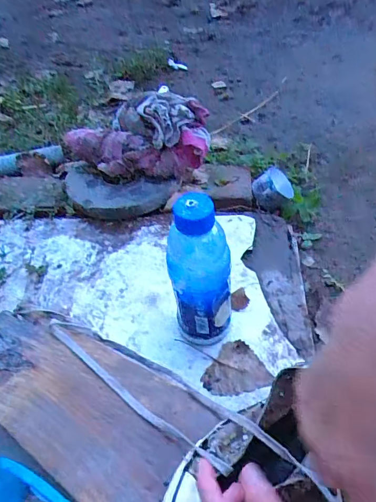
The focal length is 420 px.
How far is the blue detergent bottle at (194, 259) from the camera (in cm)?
47.3
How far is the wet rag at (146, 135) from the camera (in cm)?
70.2
